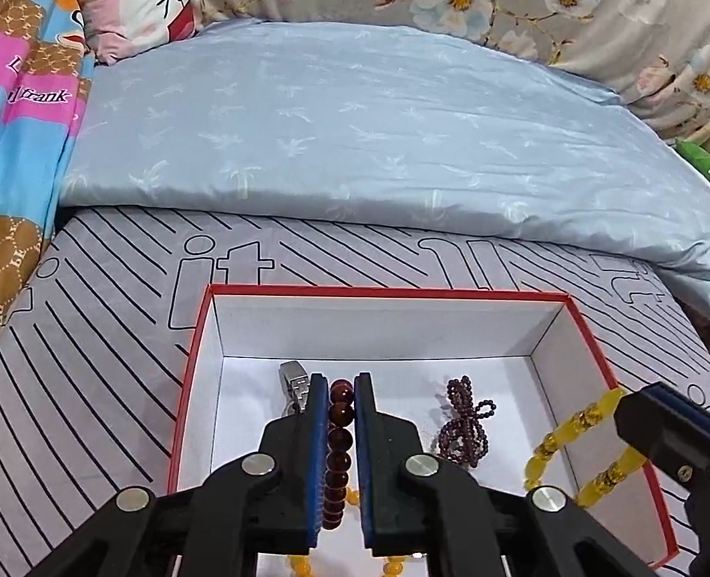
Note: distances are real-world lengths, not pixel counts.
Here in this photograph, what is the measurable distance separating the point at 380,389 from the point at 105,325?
0.645 feet

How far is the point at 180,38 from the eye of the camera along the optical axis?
76.9 cm

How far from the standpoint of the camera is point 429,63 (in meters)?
0.801

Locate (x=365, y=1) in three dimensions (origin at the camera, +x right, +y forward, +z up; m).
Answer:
(0.034, 0.866, 0.733)

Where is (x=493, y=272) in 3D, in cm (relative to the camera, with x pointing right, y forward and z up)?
(12.6, 35.9, 1.4)

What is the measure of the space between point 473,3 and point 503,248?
0.863 meters

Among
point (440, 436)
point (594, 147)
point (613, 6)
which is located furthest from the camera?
point (613, 6)

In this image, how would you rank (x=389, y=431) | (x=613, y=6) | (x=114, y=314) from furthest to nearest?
(x=613, y=6), (x=114, y=314), (x=389, y=431)

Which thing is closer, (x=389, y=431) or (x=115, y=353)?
(x=389, y=431)

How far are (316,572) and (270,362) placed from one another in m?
0.134

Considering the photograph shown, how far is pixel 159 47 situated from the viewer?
2.281 ft

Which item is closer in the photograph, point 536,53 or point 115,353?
point 115,353

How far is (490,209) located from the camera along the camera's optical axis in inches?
14.80

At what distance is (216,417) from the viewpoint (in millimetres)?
224

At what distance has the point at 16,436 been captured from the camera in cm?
17.7

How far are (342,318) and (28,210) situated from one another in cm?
31.1

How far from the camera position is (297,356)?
260 millimetres

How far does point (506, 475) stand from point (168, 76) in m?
0.680

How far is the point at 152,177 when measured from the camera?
0.334 meters

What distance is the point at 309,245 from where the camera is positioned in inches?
13.73

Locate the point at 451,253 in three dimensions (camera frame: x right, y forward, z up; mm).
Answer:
(89, 369, 32)

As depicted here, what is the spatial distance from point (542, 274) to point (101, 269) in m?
0.393

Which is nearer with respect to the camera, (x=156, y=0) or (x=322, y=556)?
(x=322, y=556)
